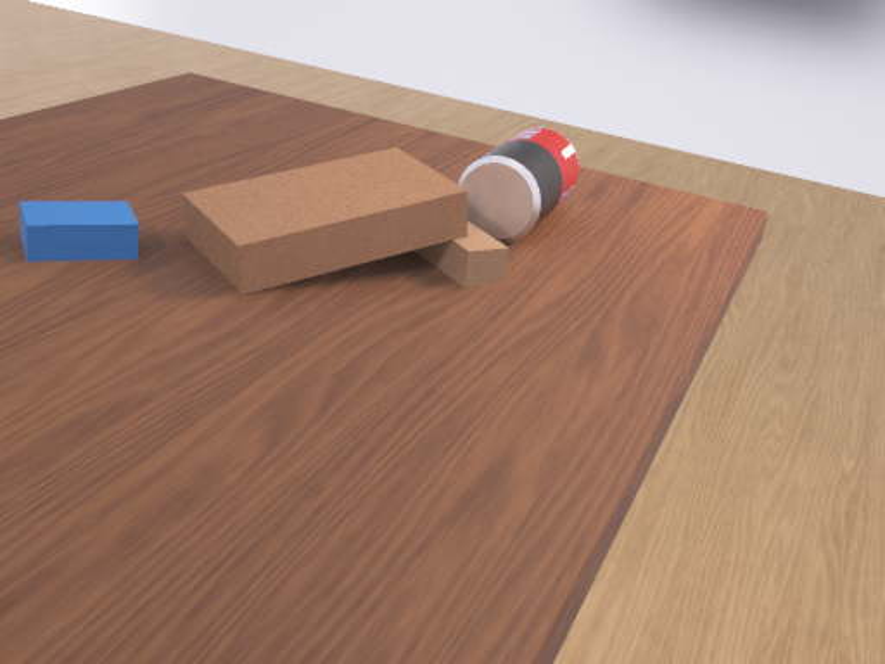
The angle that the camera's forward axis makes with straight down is 66 degrees.
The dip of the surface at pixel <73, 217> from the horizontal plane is 1 degree.
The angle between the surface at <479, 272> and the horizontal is 90 degrees.
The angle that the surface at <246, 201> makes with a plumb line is 80 degrees.
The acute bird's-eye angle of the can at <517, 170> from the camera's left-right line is 69 degrees.
